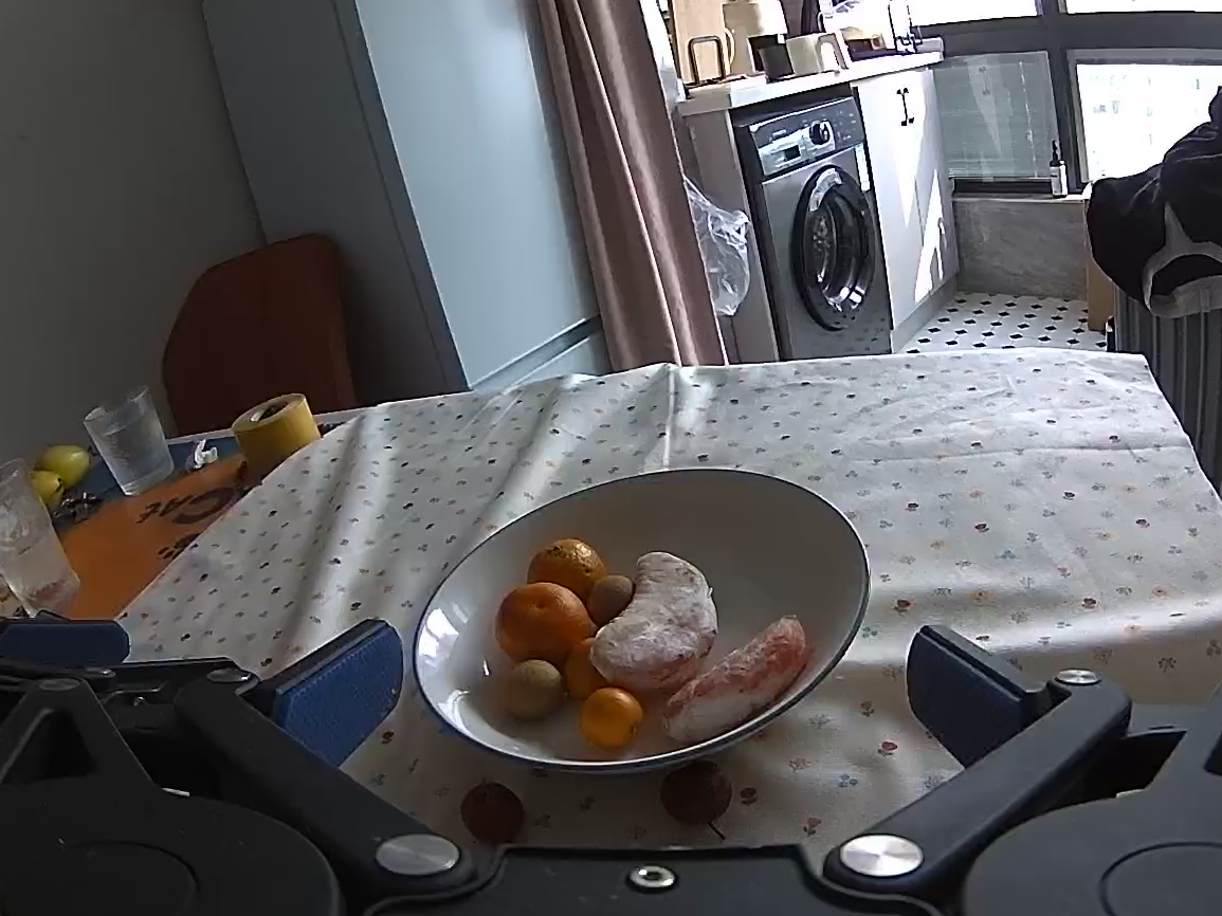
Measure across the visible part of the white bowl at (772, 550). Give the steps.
Physical size ≈ 20.2 cm
Edge pixels: (424, 696), (863, 549)
Size in the image = √((863 − 424)² + (696 − 549)²) = 463 px
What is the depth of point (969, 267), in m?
2.77
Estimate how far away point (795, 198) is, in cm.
185.0
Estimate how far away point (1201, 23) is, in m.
1.85
